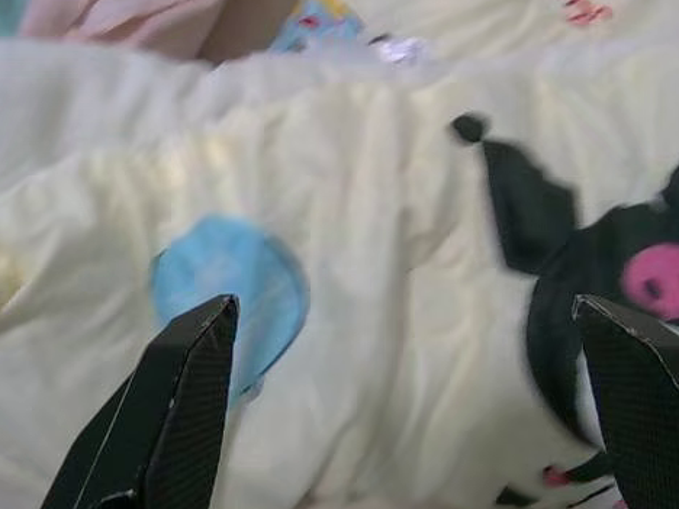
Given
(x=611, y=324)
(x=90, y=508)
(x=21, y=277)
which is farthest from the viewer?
(x=21, y=277)

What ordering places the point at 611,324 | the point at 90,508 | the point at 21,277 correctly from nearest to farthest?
the point at 90,508
the point at 611,324
the point at 21,277

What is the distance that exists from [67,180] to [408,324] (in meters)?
0.173

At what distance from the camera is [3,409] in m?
0.272

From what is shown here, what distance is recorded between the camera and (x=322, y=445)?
278 mm

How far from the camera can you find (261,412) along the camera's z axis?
27.6cm

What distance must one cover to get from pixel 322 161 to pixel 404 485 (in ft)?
0.537

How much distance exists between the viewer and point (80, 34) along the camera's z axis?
1.151ft

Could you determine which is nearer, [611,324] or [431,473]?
[611,324]

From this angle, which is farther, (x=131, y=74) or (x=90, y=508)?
(x=131, y=74)

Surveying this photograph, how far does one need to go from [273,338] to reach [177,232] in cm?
6.7

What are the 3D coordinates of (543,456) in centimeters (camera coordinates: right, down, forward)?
(9.3, 9.2, 26.7)

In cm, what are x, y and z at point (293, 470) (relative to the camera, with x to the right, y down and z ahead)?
(-2.1, 10.3, 28.3)

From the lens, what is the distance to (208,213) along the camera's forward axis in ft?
0.921

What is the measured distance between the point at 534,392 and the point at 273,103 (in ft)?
0.628

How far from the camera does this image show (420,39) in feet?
1.487

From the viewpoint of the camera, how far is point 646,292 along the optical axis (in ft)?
0.877

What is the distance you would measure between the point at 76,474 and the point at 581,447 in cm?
24.4

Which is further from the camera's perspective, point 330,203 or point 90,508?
point 330,203

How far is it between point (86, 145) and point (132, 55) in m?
0.073

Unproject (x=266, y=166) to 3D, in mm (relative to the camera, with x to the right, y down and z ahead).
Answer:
(-36, -44, 288)

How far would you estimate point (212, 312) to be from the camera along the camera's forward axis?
103 millimetres

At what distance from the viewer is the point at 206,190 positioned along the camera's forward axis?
0.284 m
